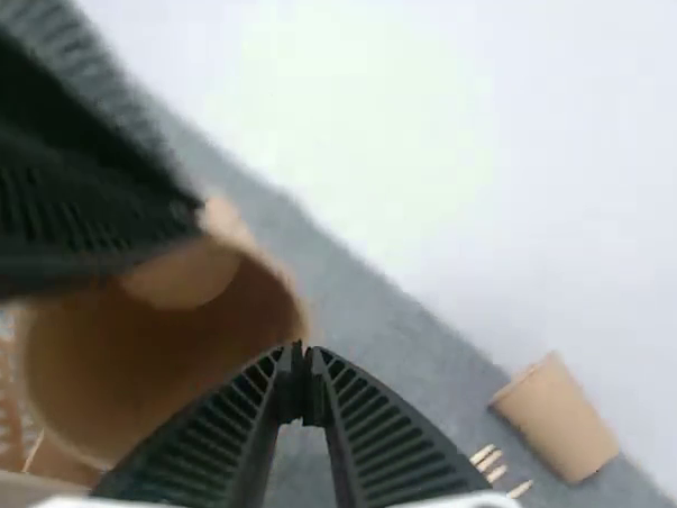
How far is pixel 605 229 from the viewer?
17.54 inches

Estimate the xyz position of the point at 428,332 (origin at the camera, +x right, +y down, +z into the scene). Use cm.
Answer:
(9.4, 8.2, 53.7)

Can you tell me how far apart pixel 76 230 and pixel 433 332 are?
18.33 inches

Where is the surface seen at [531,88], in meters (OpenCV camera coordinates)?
(0.160, -0.138, 0.429)

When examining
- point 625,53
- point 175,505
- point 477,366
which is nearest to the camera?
point 175,505

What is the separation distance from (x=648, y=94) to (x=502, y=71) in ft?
0.36

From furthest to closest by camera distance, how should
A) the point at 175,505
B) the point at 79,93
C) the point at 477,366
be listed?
the point at 477,366, the point at 79,93, the point at 175,505

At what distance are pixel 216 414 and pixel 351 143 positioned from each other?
18.56 inches

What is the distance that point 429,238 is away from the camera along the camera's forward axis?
540mm

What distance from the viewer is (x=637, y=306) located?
1.497 ft

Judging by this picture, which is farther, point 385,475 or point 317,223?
point 317,223

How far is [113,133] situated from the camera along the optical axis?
116mm

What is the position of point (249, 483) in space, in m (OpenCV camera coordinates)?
(-0.016, 0.041, 0.092)

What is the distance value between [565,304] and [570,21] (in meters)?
0.25

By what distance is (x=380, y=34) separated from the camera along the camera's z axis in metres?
0.48

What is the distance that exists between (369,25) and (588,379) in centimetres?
40.3

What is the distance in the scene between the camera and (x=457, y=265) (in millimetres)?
535

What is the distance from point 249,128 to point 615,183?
39.2 cm

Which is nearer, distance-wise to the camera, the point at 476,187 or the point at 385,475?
the point at 385,475

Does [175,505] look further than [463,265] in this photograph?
No

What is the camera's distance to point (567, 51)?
40.6 cm

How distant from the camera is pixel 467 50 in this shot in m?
0.44

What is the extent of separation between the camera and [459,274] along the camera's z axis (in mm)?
538
